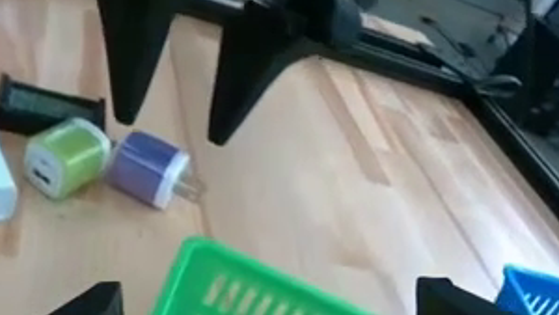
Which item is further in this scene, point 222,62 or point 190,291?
point 222,62

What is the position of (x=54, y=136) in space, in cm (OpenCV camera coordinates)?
(-11.3, -1.0, 29.9)

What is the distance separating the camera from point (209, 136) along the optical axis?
1.142 feet

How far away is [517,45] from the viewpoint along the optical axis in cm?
362.2

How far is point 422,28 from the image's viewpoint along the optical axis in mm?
3913

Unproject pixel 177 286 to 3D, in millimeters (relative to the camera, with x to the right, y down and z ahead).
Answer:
(-38, 47, 218)

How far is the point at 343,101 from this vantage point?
564 millimetres

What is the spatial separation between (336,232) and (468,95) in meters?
0.367

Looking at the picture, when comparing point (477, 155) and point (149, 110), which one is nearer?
point (149, 110)

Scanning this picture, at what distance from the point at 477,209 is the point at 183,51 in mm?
272

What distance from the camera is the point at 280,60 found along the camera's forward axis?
33.6 centimetres

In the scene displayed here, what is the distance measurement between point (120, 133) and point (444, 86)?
42.4cm

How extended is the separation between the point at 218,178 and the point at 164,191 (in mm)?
62

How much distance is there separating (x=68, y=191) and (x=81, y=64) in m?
0.147

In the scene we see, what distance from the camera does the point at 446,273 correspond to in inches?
16.09

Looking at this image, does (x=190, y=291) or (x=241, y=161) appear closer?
(x=190, y=291)

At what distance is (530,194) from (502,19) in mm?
4641

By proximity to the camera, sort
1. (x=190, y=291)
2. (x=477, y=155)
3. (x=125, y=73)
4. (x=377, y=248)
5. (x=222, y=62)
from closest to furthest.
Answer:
1. (x=190, y=291)
2. (x=125, y=73)
3. (x=222, y=62)
4. (x=377, y=248)
5. (x=477, y=155)

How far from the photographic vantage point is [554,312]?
341 mm

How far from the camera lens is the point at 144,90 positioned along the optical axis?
282mm

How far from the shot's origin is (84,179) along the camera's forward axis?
0.307 metres

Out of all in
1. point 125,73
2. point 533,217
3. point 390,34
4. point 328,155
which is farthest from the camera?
point 390,34

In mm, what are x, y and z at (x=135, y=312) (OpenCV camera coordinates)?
(-66, 71, 269)
